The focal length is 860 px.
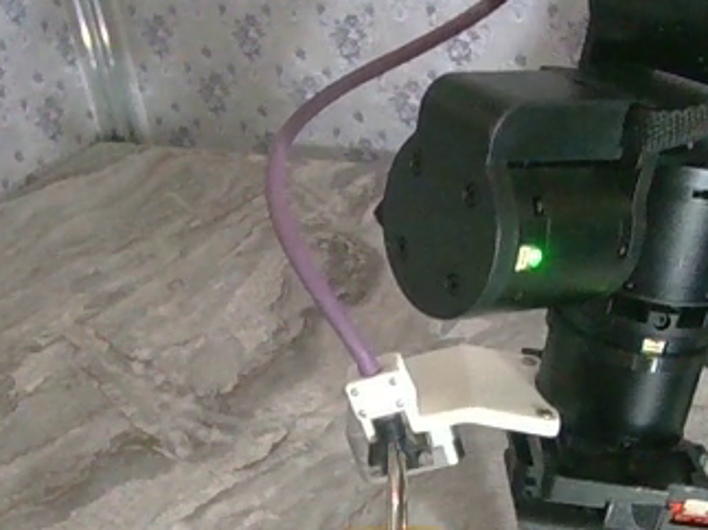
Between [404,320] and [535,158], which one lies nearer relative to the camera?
[535,158]

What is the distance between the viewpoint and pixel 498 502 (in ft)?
1.435

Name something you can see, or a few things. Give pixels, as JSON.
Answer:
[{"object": "keyring", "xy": [395, 504]}]

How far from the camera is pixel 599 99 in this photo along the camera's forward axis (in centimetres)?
23.8

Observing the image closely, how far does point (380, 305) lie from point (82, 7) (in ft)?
1.822

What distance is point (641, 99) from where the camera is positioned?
0.810 ft

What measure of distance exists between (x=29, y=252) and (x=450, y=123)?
58.5 centimetres

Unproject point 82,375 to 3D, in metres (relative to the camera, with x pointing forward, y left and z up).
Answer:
(0.578, 0.181, -0.074)

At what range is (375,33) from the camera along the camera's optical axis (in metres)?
0.840

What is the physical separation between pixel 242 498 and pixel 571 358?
0.233m

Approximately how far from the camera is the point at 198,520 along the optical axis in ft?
1.486

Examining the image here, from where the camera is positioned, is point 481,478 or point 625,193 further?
point 481,478

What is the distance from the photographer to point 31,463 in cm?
50.7

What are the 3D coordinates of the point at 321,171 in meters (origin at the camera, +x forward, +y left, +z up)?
(0.813, 0.030, 0.088)

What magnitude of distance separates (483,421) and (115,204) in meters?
0.575

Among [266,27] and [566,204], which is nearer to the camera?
[566,204]

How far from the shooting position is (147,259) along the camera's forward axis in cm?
70.6

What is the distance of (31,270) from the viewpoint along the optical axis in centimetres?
71.5
